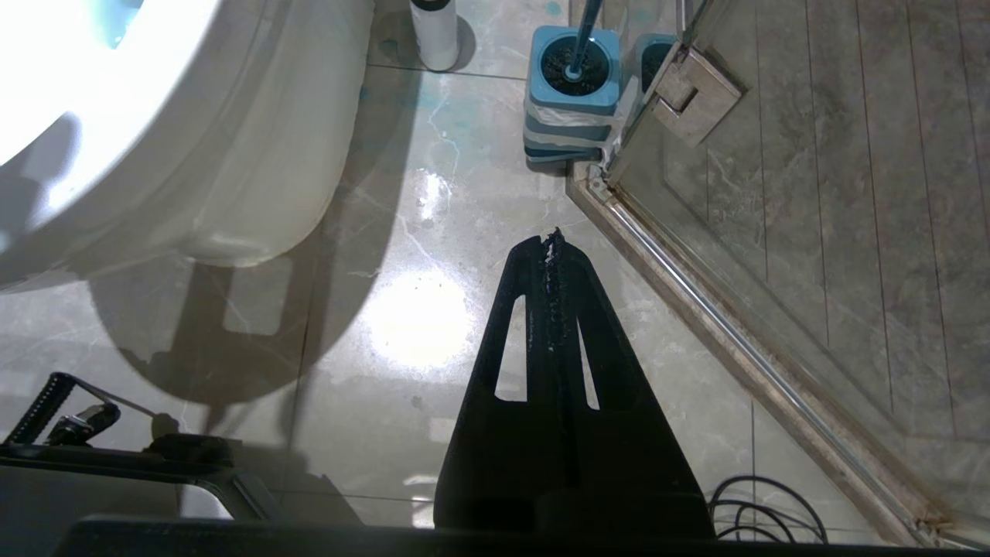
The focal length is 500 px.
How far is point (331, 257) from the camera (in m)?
0.655
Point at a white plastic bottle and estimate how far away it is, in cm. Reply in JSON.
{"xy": [435, 32], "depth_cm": 64.8}
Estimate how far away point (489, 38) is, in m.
0.738
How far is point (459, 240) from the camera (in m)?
0.660
